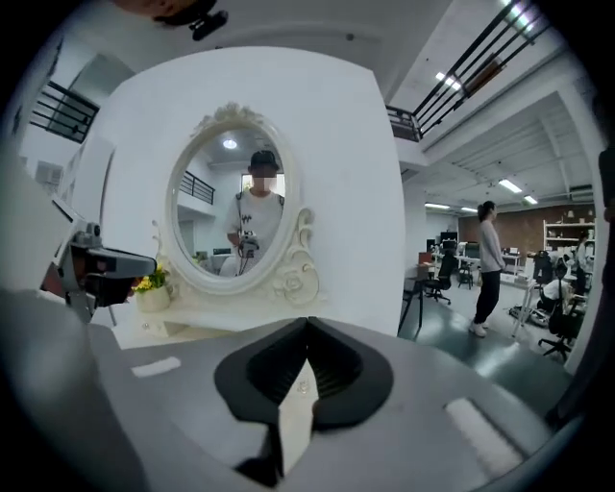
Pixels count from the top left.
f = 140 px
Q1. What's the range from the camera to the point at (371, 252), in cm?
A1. 48.3 centimeters

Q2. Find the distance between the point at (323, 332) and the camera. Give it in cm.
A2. 8.5 centimeters

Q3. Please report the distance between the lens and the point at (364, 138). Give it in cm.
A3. 46.3 centimeters

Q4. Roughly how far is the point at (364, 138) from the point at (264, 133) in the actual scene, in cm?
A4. 37.2 centimeters

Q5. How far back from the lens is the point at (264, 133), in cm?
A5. 41.2 centimeters

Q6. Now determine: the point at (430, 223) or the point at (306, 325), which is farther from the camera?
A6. the point at (430, 223)

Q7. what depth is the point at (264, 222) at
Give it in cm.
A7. 47.5 centimeters

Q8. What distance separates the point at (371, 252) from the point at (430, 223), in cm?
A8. 430.3 centimeters

